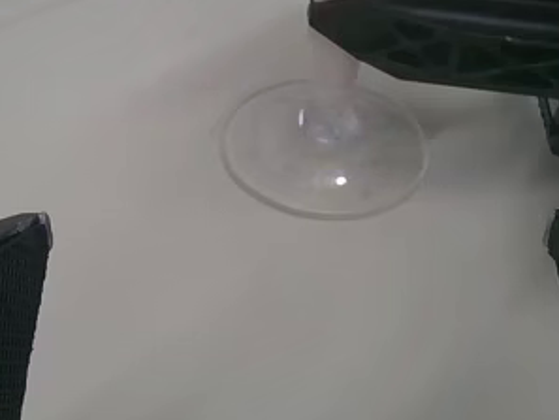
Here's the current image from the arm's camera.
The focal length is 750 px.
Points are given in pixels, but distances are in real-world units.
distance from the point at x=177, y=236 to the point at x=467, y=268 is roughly three inches
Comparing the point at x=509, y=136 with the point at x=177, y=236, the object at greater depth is the point at x=509, y=136.
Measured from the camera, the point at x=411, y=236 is nine inches away.
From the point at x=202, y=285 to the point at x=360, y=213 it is two inches.
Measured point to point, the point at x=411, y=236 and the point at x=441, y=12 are three inches apart.
